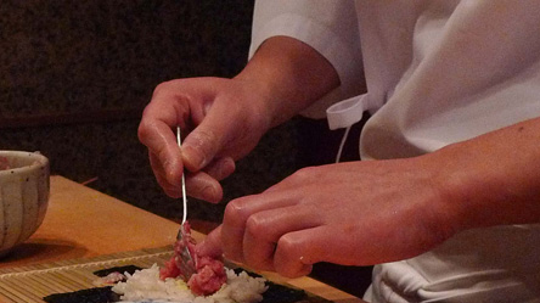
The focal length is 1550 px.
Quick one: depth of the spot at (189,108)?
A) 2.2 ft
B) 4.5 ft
B
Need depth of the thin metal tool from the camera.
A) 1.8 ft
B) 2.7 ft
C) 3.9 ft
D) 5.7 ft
C
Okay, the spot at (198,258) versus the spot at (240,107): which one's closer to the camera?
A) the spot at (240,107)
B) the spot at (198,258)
B
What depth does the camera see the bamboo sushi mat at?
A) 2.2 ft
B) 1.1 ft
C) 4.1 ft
C
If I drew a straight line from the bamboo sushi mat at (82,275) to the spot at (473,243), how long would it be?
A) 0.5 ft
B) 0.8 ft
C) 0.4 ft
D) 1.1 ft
D
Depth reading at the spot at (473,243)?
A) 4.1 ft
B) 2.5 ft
A
